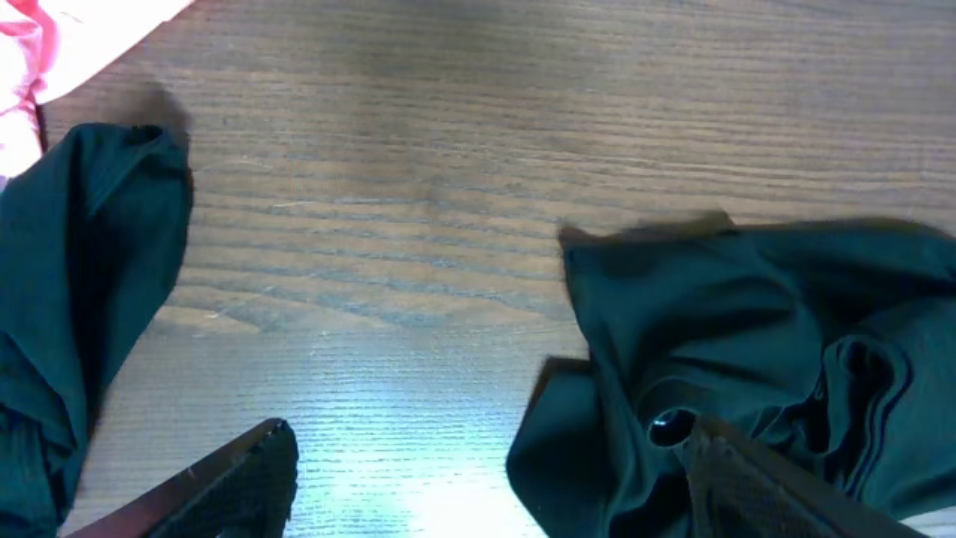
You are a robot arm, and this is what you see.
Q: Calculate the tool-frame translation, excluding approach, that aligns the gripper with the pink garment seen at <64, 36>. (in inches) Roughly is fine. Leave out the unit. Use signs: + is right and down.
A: (-8, -3)
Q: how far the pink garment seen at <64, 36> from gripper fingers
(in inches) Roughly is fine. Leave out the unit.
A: 11
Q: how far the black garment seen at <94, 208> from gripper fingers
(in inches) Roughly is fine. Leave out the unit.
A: 8
